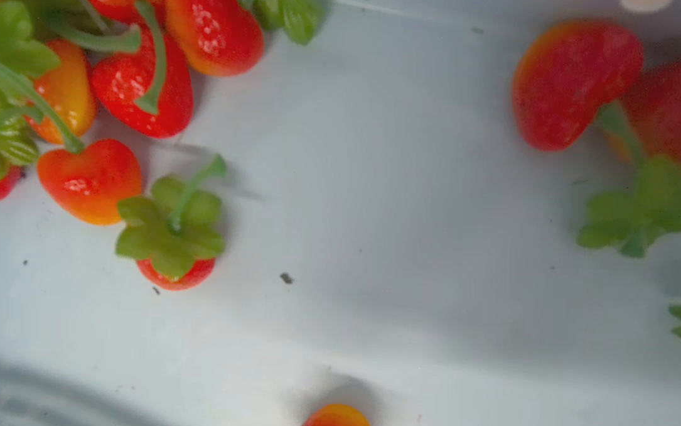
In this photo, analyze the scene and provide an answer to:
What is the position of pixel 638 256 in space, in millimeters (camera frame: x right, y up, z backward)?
(73, -10, -105)

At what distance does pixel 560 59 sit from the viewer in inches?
3.98

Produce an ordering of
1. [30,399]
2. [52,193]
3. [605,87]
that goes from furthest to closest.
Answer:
[30,399], [52,193], [605,87]

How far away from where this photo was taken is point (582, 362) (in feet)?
0.37

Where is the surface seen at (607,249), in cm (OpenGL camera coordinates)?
(6.8, -0.9, -10.9)

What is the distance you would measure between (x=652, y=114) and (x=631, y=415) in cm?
7.3

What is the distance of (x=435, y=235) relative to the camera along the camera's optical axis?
118mm

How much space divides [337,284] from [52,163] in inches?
3.40

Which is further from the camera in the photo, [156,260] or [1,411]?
[1,411]

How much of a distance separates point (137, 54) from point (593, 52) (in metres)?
0.11

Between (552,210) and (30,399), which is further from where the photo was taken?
(30,399)

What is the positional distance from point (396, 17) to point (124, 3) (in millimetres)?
69

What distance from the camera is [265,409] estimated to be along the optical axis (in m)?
0.13

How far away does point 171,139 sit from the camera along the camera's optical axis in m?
0.13

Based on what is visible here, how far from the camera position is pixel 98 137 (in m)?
0.13

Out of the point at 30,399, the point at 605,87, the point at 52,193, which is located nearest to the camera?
the point at 605,87

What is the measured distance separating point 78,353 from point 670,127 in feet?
0.60

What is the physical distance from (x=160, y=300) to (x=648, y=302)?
0.461 ft

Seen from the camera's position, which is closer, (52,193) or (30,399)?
(52,193)

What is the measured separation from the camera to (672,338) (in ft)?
0.35

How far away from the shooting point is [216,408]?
0.13 m

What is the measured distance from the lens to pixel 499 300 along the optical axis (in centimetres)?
11.5

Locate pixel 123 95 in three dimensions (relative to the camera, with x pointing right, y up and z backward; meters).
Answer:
(-0.057, 0.028, -0.115)
